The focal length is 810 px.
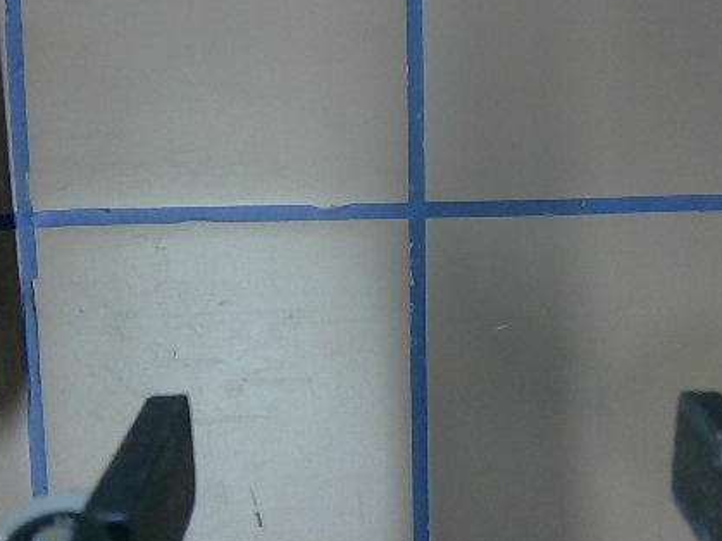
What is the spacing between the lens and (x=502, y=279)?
491 mm

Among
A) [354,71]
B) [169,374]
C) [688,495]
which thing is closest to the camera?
[688,495]

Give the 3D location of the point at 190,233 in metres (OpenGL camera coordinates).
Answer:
(-0.103, 0.023, -0.491)

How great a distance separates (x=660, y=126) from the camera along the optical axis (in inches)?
18.69

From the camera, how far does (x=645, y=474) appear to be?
507 mm

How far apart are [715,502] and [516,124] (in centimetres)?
37.2

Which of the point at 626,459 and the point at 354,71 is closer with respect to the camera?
the point at 354,71

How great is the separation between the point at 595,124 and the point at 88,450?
370mm

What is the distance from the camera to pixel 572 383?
1.639 feet

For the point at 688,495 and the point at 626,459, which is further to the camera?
the point at 626,459

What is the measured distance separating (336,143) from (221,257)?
99mm

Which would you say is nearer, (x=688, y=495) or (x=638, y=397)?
(x=688, y=495)

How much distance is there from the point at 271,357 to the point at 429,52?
8.21 inches

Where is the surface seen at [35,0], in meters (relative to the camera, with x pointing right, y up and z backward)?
(-0.193, 0.160, -0.471)

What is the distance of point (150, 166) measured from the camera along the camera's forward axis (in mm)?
485

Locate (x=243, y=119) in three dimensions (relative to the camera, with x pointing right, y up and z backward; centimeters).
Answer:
(-7.0, 9.0, -47.9)

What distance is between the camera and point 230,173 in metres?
0.485

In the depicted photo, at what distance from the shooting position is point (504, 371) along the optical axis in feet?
1.638

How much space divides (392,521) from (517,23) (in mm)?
315

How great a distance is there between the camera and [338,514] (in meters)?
0.515

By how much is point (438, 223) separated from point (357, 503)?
0.183 meters

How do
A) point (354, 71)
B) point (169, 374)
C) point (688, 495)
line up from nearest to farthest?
point (688, 495) < point (354, 71) < point (169, 374)

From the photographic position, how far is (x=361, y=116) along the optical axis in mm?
478
